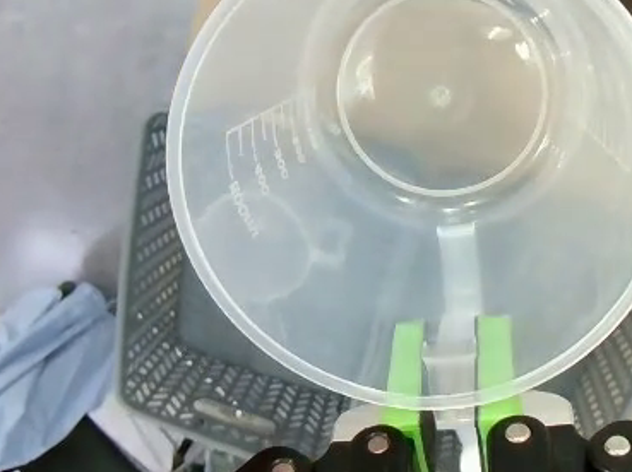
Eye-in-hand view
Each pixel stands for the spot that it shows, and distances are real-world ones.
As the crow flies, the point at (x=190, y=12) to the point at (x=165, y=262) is 1.068 m.
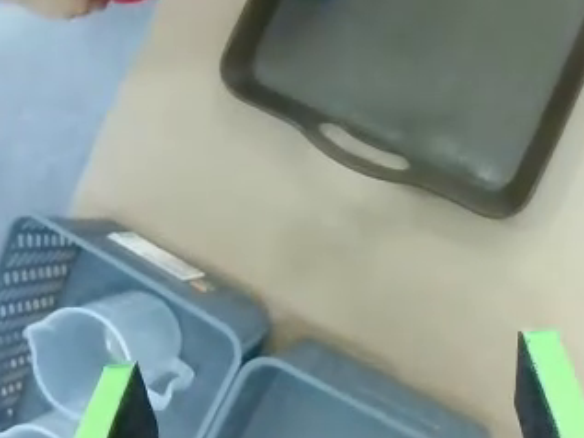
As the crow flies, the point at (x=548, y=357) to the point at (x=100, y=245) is 0.436 m.
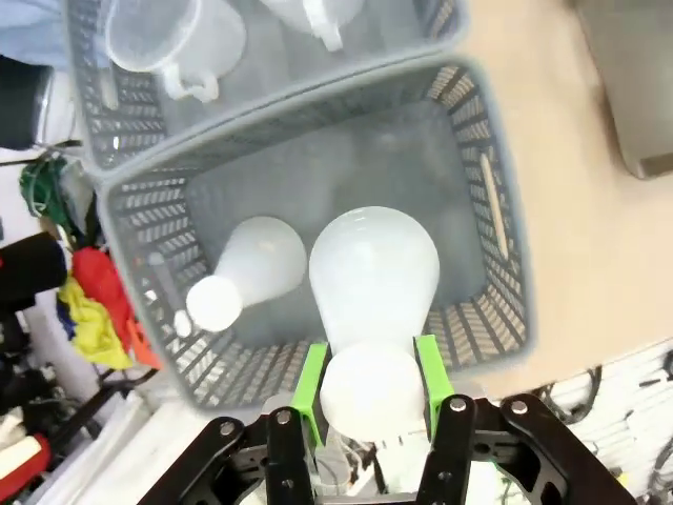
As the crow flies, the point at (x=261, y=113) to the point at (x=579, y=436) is 0.735 m.
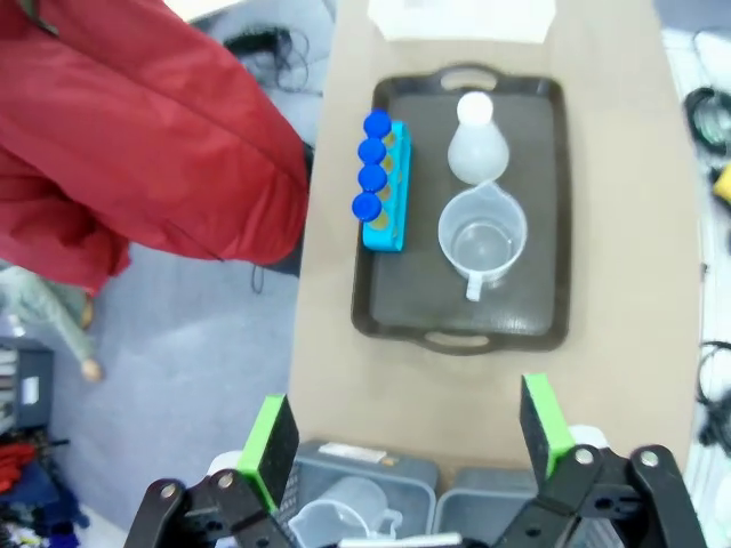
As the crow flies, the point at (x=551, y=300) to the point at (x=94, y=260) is 0.638 m.
